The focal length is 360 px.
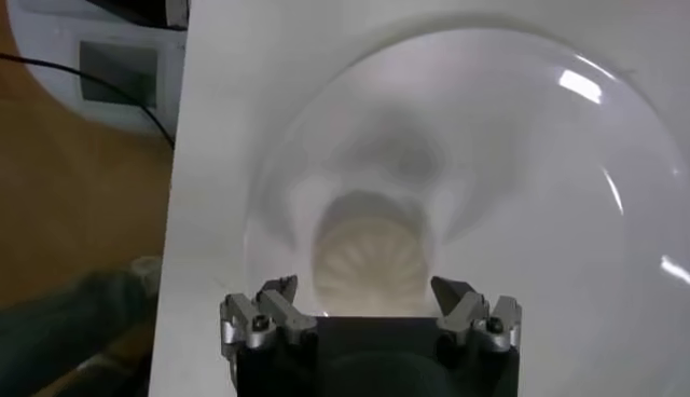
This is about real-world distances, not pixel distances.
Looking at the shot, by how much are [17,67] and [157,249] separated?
25.85 inches

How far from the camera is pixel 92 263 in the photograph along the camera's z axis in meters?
1.05

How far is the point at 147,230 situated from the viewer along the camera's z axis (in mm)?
1044

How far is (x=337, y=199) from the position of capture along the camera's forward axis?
25.7 cm

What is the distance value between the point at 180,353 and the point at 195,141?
159mm

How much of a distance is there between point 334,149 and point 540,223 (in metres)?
0.16

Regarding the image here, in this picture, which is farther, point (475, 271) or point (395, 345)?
point (475, 271)

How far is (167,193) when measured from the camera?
3.393 ft

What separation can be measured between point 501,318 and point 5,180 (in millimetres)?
1395

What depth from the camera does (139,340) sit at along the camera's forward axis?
95.6 cm

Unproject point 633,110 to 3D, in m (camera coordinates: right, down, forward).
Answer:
(0.191, -0.062, 0.238)

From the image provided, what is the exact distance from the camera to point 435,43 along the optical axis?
0.23m

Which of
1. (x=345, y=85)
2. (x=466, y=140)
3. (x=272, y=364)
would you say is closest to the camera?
(x=272, y=364)

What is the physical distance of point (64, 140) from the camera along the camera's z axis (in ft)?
3.40

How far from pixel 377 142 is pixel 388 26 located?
8.7 centimetres

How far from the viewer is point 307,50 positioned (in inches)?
10.24

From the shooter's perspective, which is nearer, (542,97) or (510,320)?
(510,320)

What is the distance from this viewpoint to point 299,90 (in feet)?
0.86

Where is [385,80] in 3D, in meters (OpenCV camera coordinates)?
(0.024, -0.082, 0.239)

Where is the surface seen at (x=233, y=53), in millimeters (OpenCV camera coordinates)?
(-84, -109, 260)

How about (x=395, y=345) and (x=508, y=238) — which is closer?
(x=395, y=345)

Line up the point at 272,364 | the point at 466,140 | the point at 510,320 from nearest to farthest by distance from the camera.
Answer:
1. the point at 272,364
2. the point at 510,320
3. the point at 466,140

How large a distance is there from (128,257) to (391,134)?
3.510 feet
